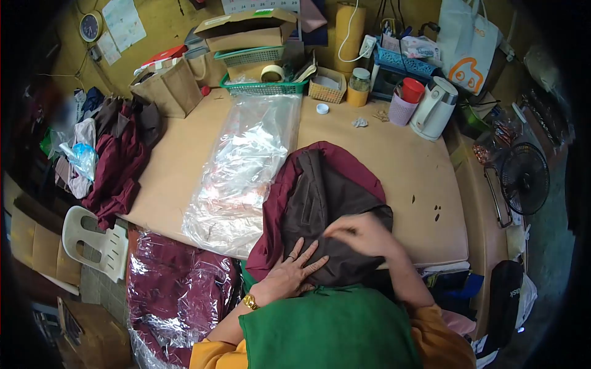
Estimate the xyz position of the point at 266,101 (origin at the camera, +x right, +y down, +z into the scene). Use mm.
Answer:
(-94, -306, 621)

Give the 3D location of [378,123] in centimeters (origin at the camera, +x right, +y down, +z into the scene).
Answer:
(29.7, -22.2, 58.4)

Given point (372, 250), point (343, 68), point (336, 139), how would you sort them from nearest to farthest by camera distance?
point (372, 250) → point (336, 139) → point (343, 68)

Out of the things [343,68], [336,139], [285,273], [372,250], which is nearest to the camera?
[372,250]

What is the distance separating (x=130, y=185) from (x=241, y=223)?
17.56 inches

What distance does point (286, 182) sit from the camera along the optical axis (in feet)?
1.546

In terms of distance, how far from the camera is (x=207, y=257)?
0.504 meters

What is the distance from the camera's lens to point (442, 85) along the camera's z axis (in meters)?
0.388

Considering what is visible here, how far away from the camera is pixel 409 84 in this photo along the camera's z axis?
456mm

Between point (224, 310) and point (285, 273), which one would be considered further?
point (224, 310)

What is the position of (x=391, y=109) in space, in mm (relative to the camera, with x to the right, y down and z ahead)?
(348, -276, 562)

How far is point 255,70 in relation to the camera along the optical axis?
23.08 inches

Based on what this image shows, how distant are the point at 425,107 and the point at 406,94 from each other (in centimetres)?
7.5

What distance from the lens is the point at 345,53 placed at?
55.0 centimetres

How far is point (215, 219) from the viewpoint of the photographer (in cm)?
46.3

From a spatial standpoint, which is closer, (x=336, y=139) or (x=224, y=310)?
(x=224, y=310)

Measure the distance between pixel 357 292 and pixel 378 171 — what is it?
1.147 feet

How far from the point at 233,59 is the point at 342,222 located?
612 millimetres

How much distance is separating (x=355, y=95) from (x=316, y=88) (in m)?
0.146

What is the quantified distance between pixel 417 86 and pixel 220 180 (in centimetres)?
67.8

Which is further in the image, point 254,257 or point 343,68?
point 343,68

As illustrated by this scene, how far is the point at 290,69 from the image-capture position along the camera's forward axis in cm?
61.3

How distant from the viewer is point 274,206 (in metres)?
0.439
